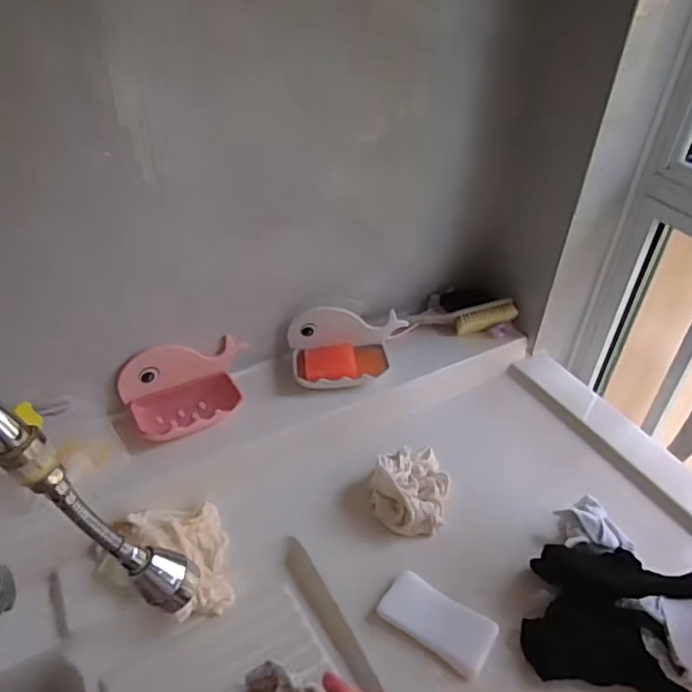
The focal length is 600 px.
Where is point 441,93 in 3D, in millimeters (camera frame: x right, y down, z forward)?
(119, -315, 750)

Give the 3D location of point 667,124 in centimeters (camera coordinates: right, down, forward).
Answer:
(38.2, -26.3, 71.7)

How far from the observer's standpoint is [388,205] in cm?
80.9

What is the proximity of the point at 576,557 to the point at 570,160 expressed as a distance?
1.489 feet

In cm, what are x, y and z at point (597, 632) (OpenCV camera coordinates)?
(24.4, 27.8, 58.5)

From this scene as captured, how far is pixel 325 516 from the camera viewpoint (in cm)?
72.8

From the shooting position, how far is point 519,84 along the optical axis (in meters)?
0.728

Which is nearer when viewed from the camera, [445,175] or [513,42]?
[513,42]

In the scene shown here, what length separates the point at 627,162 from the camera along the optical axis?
0.766 metres

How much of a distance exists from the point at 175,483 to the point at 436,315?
428 millimetres

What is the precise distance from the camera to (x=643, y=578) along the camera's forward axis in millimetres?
602

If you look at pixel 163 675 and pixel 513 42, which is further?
pixel 513 42

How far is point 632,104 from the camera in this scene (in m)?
0.731

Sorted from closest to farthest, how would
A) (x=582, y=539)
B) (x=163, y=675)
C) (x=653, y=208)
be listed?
(x=163, y=675) → (x=582, y=539) → (x=653, y=208)

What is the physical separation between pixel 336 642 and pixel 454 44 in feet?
2.218

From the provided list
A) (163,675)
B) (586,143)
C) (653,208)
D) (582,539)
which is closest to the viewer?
(163,675)

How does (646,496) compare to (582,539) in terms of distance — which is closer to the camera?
(582,539)

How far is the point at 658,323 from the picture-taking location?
43.45 inches

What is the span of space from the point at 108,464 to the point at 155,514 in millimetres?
77

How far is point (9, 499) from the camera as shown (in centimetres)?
61.9

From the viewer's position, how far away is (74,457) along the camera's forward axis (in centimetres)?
67.2

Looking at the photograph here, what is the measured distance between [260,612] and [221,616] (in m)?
0.039

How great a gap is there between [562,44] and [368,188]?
27.5cm
